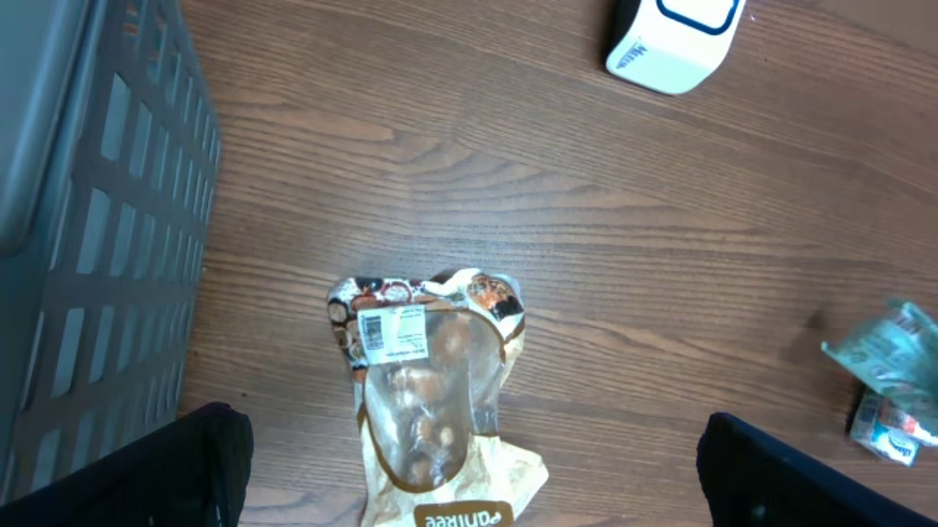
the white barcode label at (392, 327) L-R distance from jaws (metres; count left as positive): +0.057
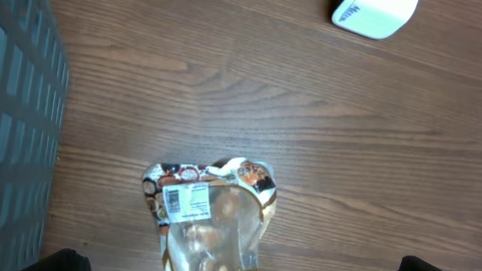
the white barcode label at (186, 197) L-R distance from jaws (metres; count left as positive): +0.057
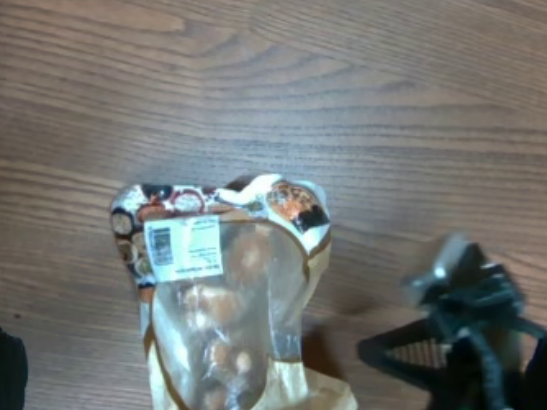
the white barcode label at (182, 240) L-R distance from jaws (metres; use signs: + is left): +0.057
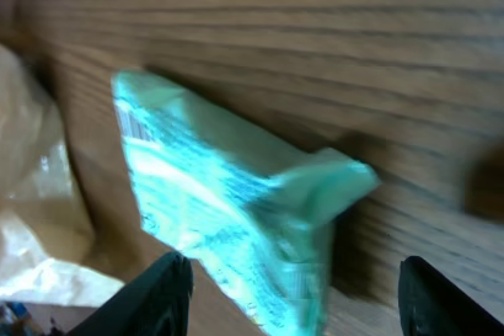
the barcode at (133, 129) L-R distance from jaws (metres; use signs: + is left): +0.066
